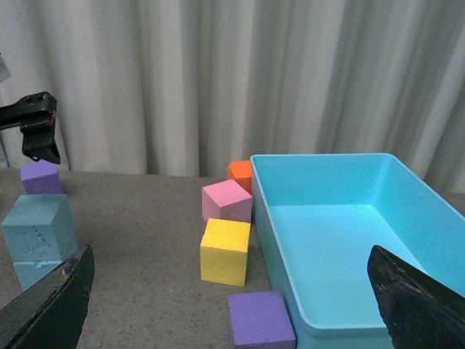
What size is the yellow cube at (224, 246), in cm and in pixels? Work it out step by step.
Physical size ≈ 8.2 cm
Edge pixels: (220, 282), (227, 221)
Size in pixels = √((227 − 220)² + (282 − 221)²) = 61 px
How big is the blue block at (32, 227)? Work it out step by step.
Physical size ≈ 8.8 cm
Edge pixels: (2, 229), (75, 226)
Size in pixels = √((75 − 2)² + (229 − 226)²) = 73 px
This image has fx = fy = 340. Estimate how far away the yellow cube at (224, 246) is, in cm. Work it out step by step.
Depth = focal length × physical size / size in pixels = 340 × 8.2 / 61 = 45.7 cm
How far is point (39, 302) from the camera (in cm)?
7.3
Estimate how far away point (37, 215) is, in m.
0.38
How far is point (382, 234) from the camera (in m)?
0.53
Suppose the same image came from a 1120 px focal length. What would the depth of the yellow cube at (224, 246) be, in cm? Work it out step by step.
Depth = focal length × physical size / size in pixels = 1120 × 8.2 / 61 = 150.6 cm
